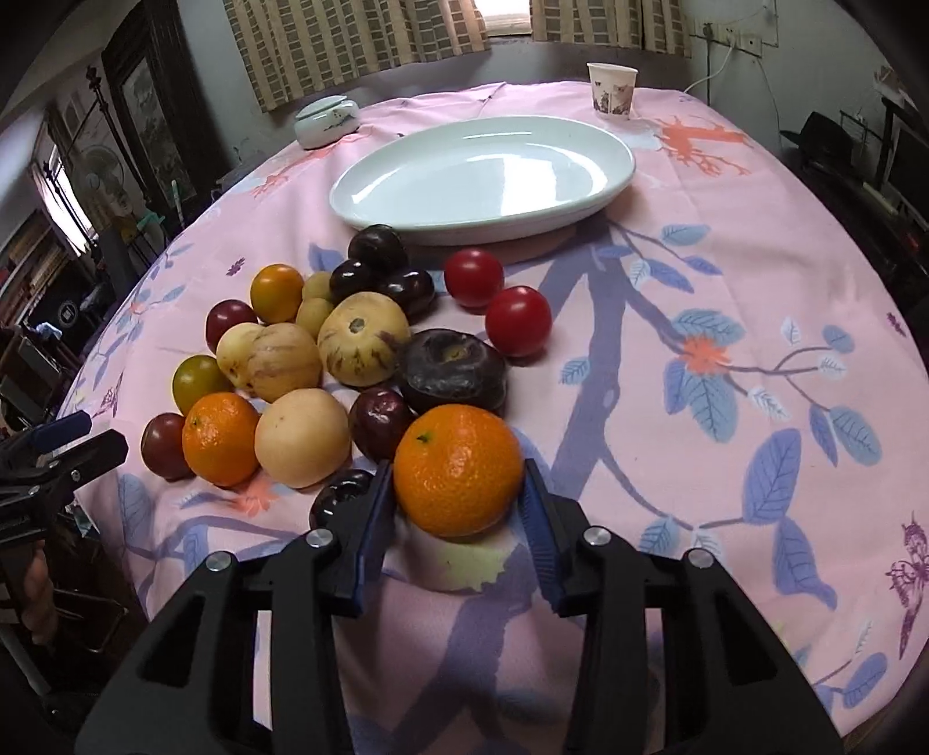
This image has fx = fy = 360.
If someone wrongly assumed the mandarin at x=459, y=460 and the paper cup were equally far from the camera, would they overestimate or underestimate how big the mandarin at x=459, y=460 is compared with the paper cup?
Overestimate.

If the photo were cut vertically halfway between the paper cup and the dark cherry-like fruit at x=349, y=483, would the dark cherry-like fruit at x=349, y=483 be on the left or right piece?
Left.

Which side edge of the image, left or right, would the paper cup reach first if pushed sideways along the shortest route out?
Right.

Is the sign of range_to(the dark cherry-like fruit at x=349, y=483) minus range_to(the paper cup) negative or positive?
Negative.

